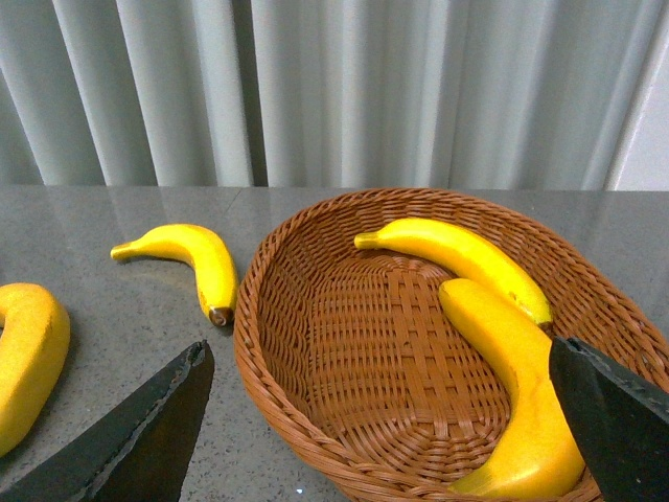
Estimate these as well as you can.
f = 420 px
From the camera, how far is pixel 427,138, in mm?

615

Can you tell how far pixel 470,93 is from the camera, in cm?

59.9

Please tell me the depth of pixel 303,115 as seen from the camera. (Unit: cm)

62.7

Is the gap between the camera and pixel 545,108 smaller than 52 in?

Yes

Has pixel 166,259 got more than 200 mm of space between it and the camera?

Yes

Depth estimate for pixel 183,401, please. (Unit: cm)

8.4

